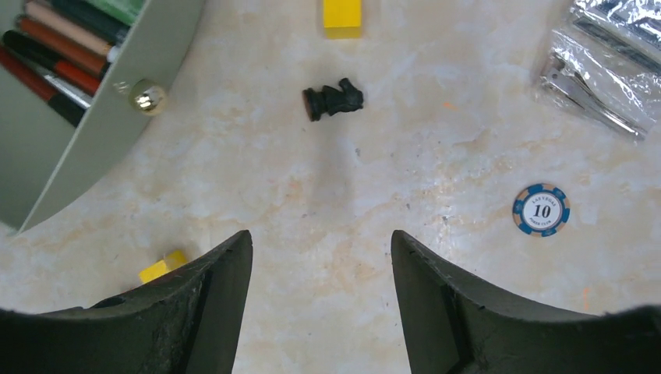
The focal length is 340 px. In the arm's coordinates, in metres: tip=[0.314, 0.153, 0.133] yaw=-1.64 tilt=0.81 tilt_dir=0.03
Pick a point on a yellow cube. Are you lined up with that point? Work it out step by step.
Yellow cube: at (345, 31)
Where the gripper would land if it went straight down: (339, 206)
Gap right in the image ≈ 0.005 m
Gap up in the image ≈ 0.125 m
Image right, in the arm's axes = (cos(yaw), sin(yaw)) = (cos(-1.64), sin(-1.64)) = (-0.069, -0.998)
Image up, in the arm's axes = (-sin(yaw), cos(yaw)) = (0.998, -0.069)
Move = gap right × image right + gap up × image up = 0.005 × (-0.069, -0.998) + 0.125 × (0.998, -0.069) = (0.124, -0.014) m
Goal = tip + move = (0.314, 0.153) + (0.124, -0.014) = (0.438, 0.139) m
Length of the move = √(0.124² + (-0.014)²) = 0.125 m
Lined up (within 0.02 m)? 0.125 ≥ 0.02, so no
